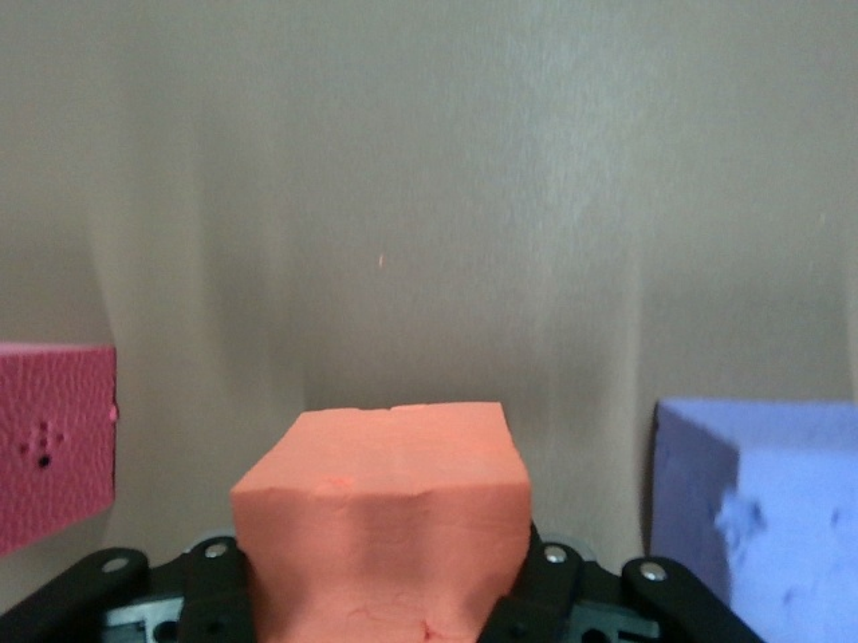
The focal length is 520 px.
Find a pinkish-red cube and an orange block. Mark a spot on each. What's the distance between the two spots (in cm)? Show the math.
Pinkish-red cube: pixel (47, 442), depth: about 16.5 cm
Orange block: pixel (382, 523), depth: about 10.8 cm
Gap in the image plane: about 11.3 cm
Depth gap = 16.5 - 10.8 = 5.7 cm
Total distance = sqrt(gap in the image plane^2 + depth gap^2) = sqrt(11.3^2 + 5.7^2) = 12.7 cm
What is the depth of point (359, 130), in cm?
17.7
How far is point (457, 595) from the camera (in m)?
0.11
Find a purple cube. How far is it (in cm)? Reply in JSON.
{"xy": [758, 509], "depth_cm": 11.0}
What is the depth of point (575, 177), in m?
0.17
